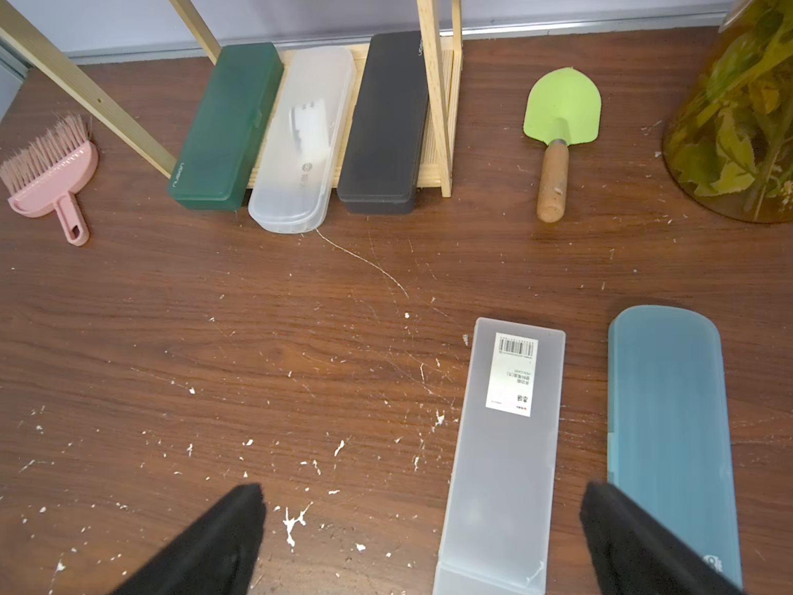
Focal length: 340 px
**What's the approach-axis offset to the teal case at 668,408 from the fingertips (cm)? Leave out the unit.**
13.5

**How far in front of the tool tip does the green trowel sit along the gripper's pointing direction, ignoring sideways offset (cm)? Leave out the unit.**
36.2

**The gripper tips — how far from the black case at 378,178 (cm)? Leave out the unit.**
28.5

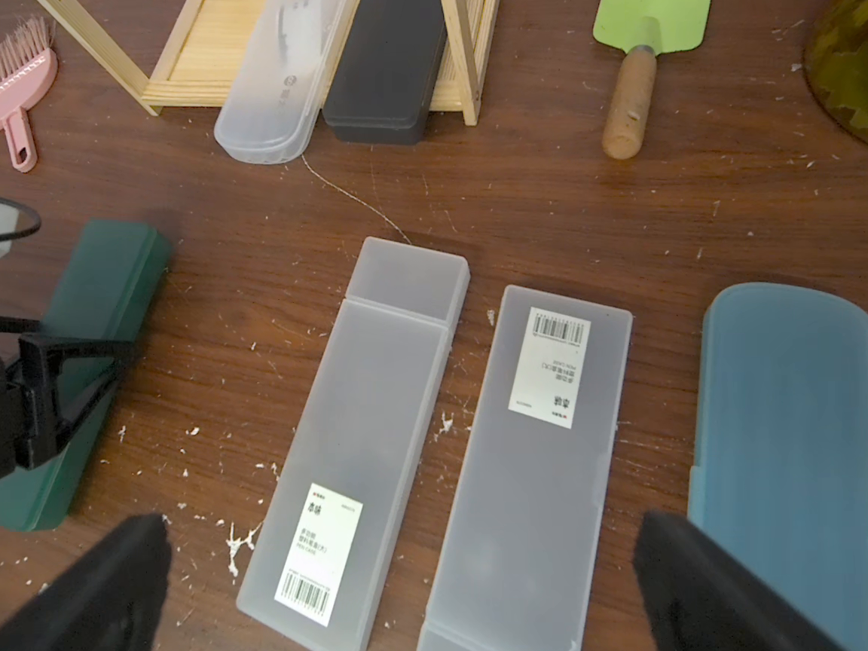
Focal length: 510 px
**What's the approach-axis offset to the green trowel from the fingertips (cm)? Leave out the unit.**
34.6

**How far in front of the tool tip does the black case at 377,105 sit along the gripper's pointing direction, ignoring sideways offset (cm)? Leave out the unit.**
30.0

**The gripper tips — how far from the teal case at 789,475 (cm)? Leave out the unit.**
24.2

